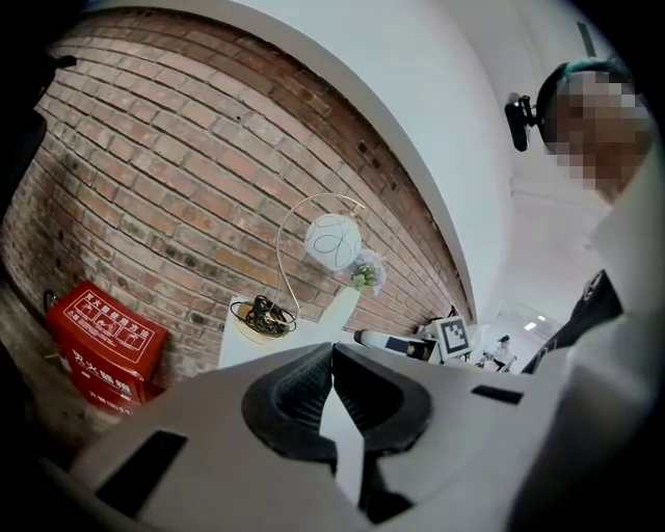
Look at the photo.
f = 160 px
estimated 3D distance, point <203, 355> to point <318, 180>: 74.4 centimeters
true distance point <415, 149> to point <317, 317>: 68.8 centimeters
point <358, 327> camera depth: 75.2 centimeters
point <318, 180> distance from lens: 44.1 centimeters
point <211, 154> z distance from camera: 29.4 centimeters
